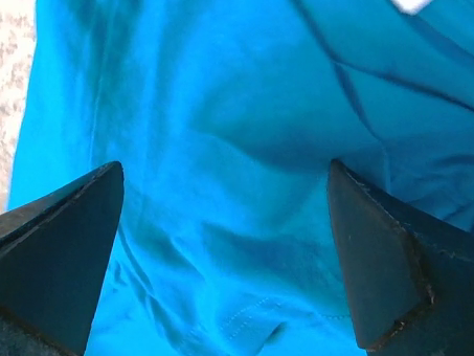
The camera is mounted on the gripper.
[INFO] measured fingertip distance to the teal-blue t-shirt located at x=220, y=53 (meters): 0.043
